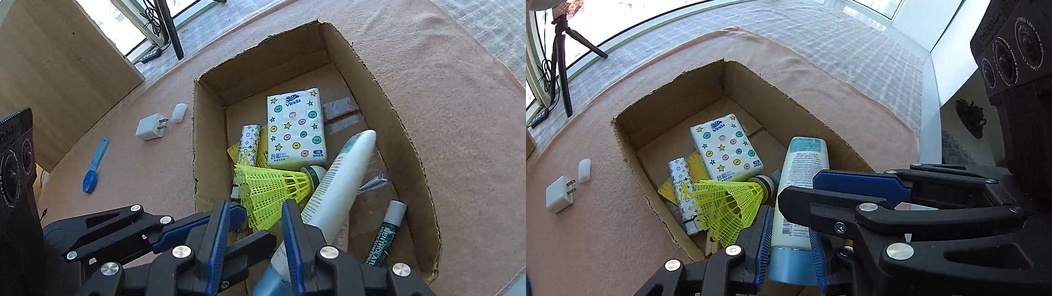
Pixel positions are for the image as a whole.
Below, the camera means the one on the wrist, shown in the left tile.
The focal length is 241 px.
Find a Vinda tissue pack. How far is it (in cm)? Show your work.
Location: (296, 128)
Edges: (269, 132), (323, 126)
Span in pixels = sqrt((323 - 269)^2 + (132 - 126)^2) = 54 px
True span ≈ 5.2 cm
Distance = focal length * true span / span in pixels = 241 * 5.2 / 54 = 23.2 cm
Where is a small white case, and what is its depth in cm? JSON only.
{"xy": [178, 113], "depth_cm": 35.8}
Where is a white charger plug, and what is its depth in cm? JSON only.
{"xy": [150, 128], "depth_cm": 35.2}
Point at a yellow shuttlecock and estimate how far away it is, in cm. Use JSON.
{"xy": [273, 186], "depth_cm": 18.3}
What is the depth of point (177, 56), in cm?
45.9
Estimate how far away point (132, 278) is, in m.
0.066
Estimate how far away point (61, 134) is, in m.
0.537
